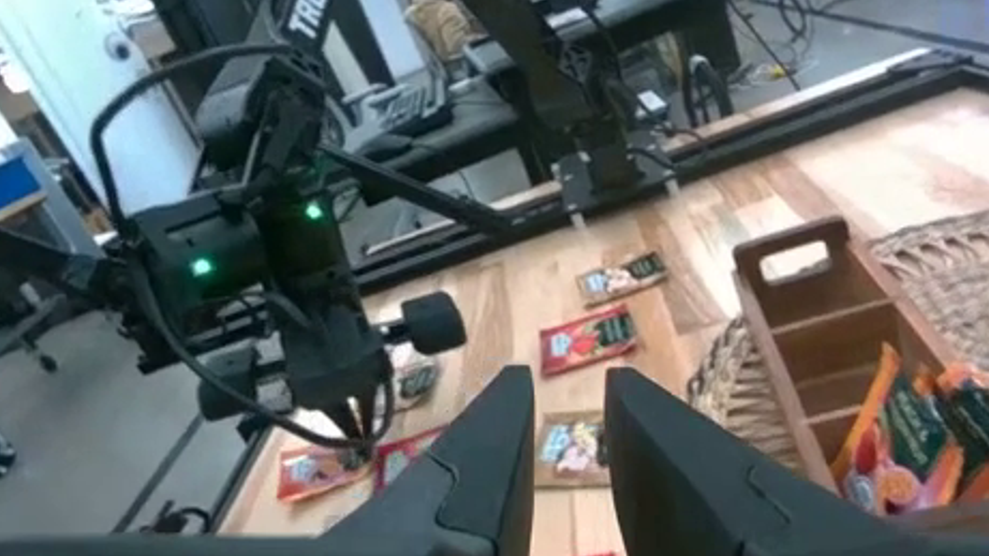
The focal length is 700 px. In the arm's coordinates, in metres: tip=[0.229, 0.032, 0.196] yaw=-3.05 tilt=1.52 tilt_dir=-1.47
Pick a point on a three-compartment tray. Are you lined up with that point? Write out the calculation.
Three-compartment tray: pixel (796, 327)
Spot straight below the gripper: below the picture
Offset right in the picture ≈ 0.102 m
Offset up in the picture ≈ 0.239 m
Picture right, in the arm's axes = (cos(yaw), sin(yaw)) = (cos(-3.05), sin(-3.05)) = (-0.996, -0.091)
Picture up, in the arm's axes = (-sin(yaw), cos(yaw)) = (0.091, -0.996)
Move = offset right * picture right + offset up * picture up = 0.102 * (-0.996, -0.091) + 0.239 * (0.091, -0.996) = (-0.080, -0.247) m
Goal = tip + move = (0.229, 0.032) + (-0.080, -0.247) = (0.149, -0.215) m
Length of the move = sqrt((-0.080)^2 + (-0.247)^2) = 0.260 m
Lined up (within 0.02 m)? 0.260 >= 0.02, so no
